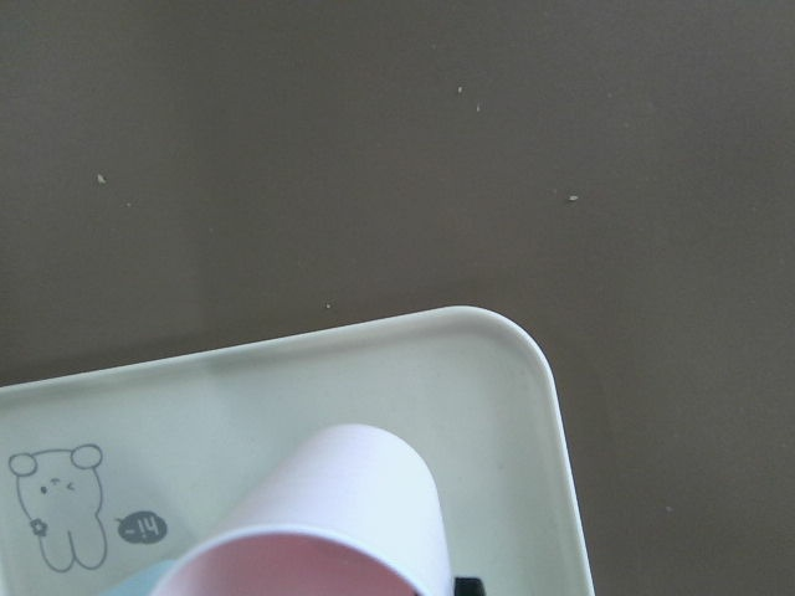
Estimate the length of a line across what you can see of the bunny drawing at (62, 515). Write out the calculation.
Physical size ≈ 6.2 cm
Endpoints: (54, 449), (70, 569)
Size in the image = sqrt((70 - 54)^2 + (569 - 449)^2) = 121 px
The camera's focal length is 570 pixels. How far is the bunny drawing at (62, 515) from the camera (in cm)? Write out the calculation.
Distance = focal length * physical size / size in the image = 570 * 6.2 / 121 = 29.2 cm
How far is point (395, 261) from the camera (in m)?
0.237
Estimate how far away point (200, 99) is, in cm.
25.5
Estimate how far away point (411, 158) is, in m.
0.233
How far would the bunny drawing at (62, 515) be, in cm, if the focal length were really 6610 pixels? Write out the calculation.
Distance = focal length * physical size / size in the image = 6610 * 6.2 / 121 = 338.7 cm
